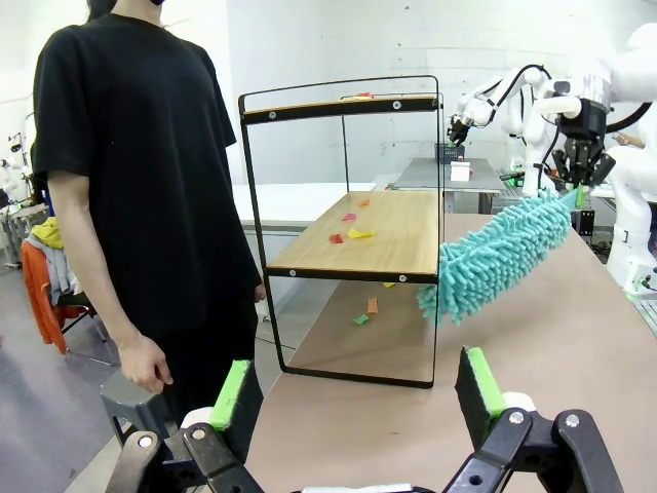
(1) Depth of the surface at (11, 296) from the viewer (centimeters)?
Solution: It's 261.3 centimeters away.
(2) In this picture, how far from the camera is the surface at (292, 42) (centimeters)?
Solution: Close to 247.3 centimeters.
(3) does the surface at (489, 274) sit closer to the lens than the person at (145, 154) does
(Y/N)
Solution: Y
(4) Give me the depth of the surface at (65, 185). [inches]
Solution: Roughly 17.7 inches.
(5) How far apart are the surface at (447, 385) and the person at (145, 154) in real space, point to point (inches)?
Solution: About 22.1 inches apart.
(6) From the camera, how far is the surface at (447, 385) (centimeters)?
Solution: Estimated at 43.7 centimeters.
